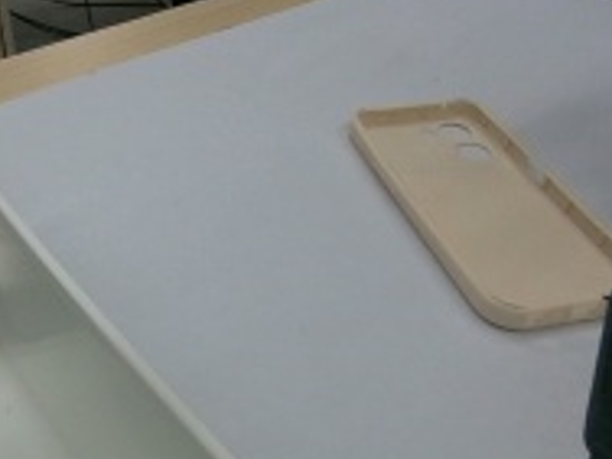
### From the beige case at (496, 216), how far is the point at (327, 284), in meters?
Roughly 0.103 m.

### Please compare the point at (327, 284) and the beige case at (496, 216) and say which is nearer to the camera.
The closer one is the point at (327, 284).

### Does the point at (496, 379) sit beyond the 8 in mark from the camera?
Yes.

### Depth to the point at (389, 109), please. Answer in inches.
16.5 in, roughly.

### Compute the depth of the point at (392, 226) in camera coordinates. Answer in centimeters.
Its depth is about 35.2 cm.

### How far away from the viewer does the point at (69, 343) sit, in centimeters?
I'd estimate 17.3 cm.

